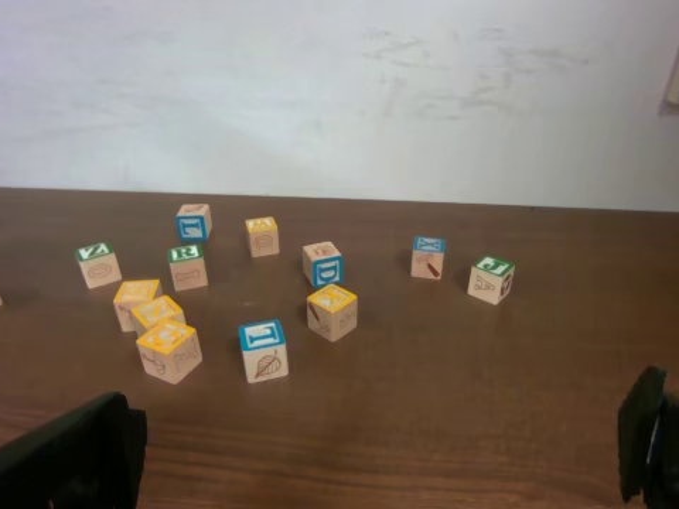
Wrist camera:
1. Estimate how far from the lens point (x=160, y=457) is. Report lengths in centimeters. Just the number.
28.4
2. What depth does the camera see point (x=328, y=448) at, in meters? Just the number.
0.287
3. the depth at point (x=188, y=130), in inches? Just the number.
23.8
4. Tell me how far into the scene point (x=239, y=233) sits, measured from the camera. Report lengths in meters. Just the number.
0.543
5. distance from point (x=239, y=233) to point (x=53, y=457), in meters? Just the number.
0.483
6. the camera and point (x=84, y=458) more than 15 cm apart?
No
